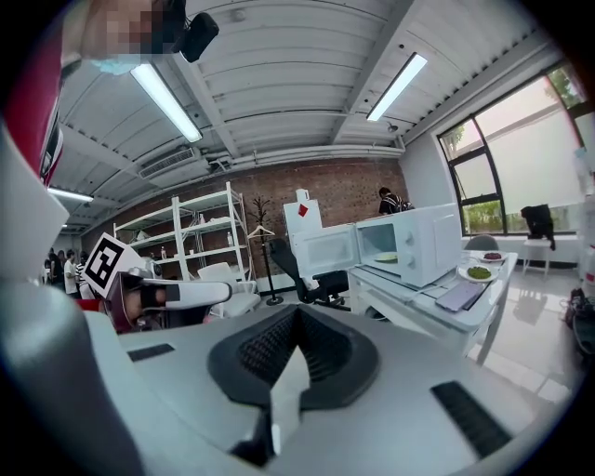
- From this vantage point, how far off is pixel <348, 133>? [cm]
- 224cm
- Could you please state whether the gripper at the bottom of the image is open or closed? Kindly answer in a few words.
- It is not clearly discernible.
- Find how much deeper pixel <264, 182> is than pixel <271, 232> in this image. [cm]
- 45cm
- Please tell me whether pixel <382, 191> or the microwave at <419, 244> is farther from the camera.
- pixel <382, 191>
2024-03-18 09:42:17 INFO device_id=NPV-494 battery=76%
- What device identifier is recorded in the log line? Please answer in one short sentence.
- The recorded device identifier is NPV-494.
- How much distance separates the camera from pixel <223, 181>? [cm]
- 237cm
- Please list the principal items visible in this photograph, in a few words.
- Microwave, tables, plates, shelves, office chair, coat stand, windows, people.
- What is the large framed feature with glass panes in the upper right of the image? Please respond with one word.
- Window
